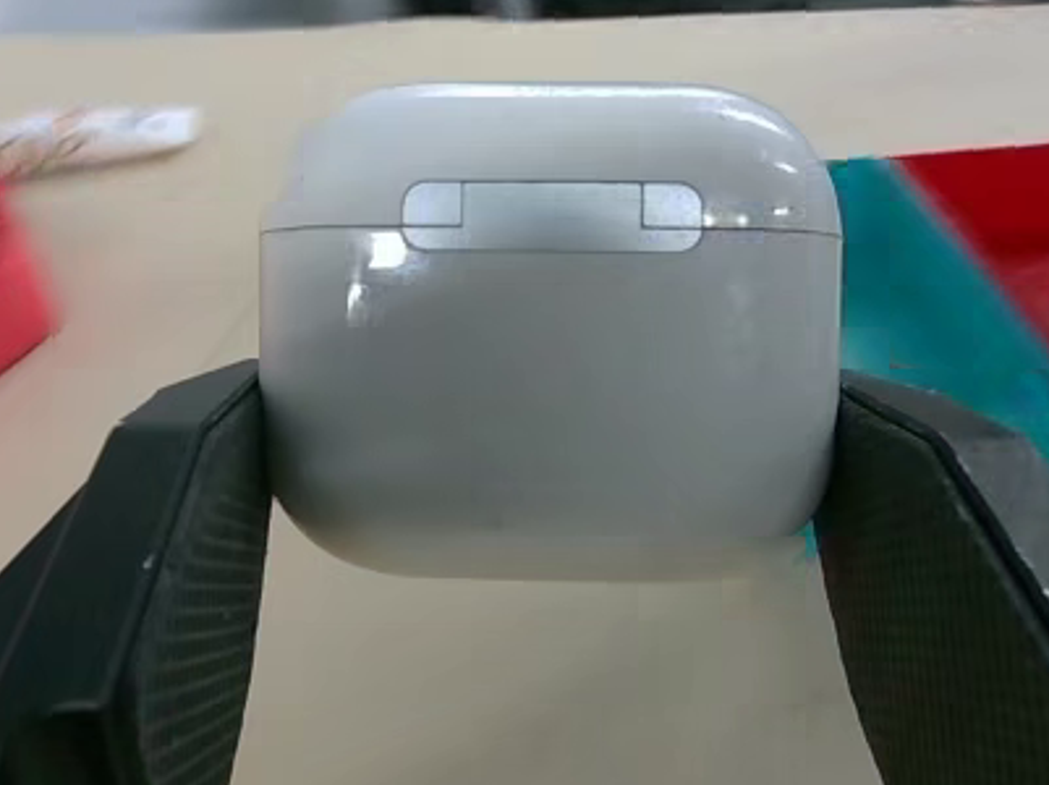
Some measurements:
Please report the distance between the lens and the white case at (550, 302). ~9 cm
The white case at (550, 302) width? ~5 cm
